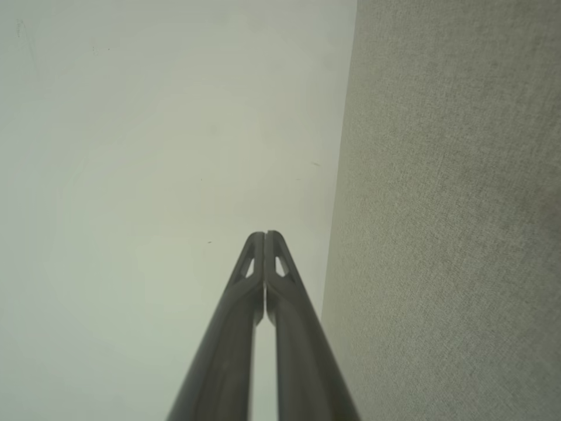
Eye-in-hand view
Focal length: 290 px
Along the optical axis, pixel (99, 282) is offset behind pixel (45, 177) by 6.3 cm.
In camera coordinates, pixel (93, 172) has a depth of 37.4 cm.
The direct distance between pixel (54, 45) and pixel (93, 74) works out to 5.4 cm.
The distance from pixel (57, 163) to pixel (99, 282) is 18.4 cm.
